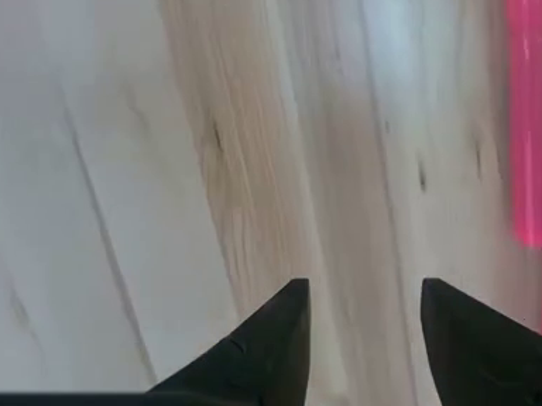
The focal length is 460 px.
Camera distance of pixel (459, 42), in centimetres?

Somewhere near 18.4 cm.

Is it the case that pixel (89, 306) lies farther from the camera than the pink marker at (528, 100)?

Yes

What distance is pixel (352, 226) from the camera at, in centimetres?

I'd estimate 20.3 cm.

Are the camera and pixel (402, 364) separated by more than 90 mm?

Yes

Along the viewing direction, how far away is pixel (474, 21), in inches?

Close to 7.2 in.

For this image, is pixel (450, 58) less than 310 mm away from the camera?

Yes

